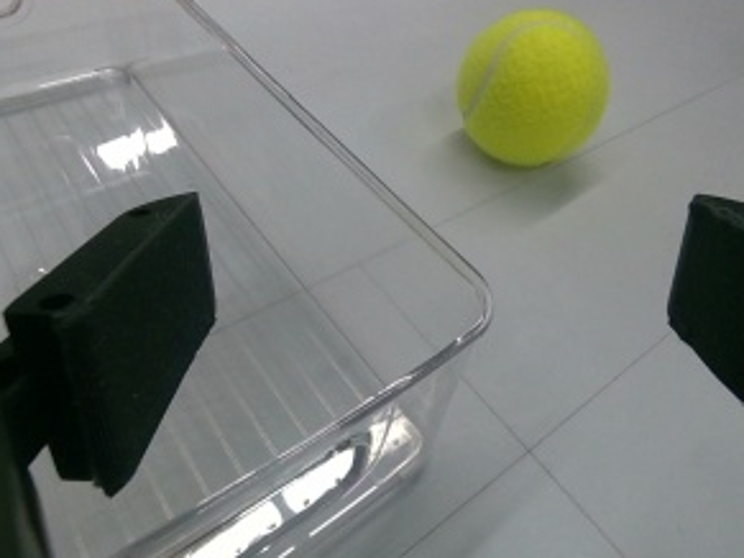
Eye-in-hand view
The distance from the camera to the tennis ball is 21.9 cm.
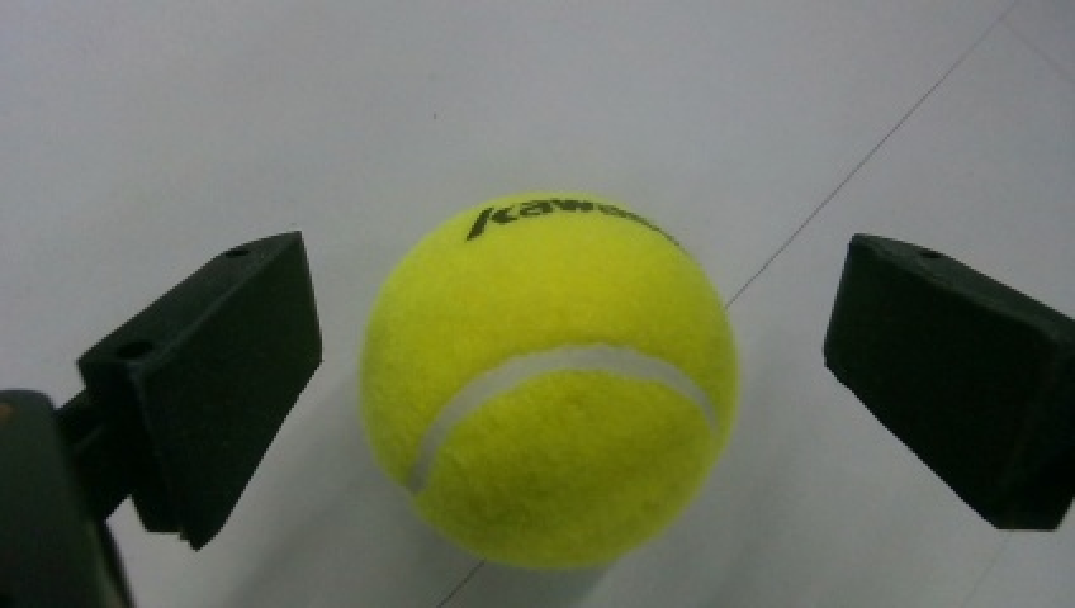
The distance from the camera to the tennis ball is 7.1 cm.
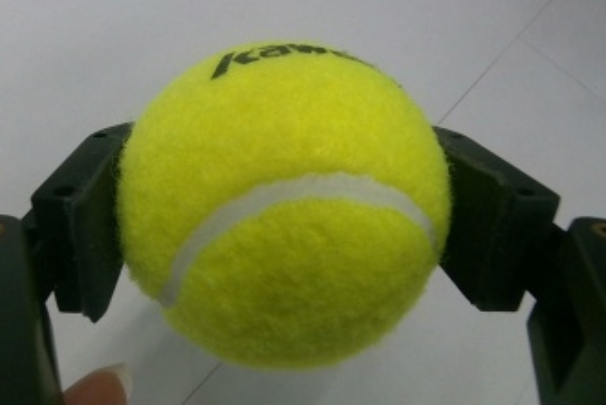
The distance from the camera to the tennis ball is 6.6 cm.
